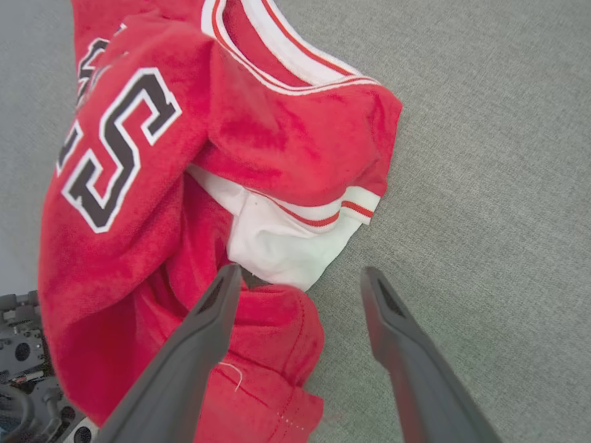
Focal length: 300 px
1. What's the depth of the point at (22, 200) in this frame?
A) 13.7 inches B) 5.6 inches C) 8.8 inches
C
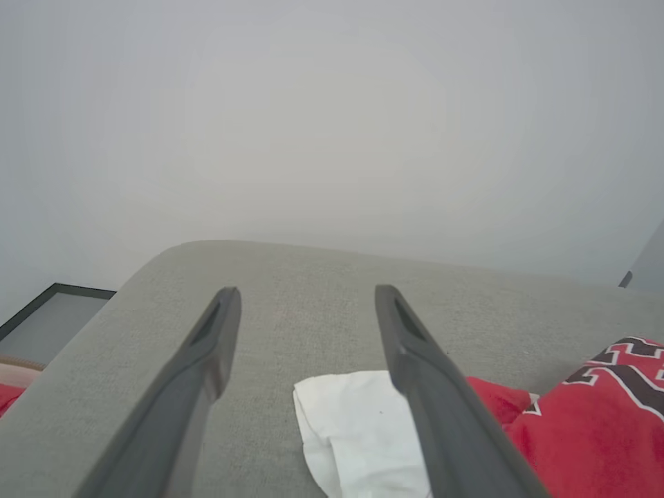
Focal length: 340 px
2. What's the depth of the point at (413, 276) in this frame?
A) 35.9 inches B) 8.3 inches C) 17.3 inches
C
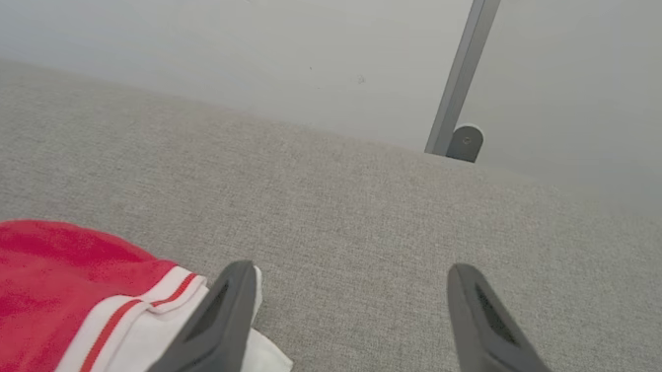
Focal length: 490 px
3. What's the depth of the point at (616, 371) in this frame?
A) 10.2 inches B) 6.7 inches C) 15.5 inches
A
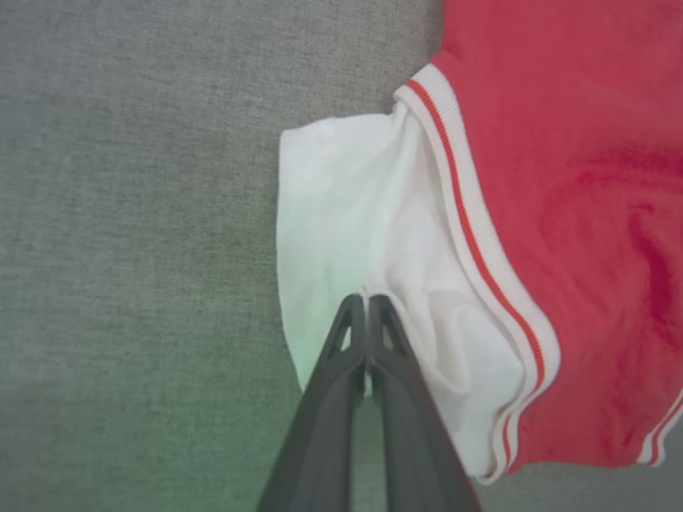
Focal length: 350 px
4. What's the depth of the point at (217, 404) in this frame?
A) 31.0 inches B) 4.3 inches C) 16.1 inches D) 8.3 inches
B
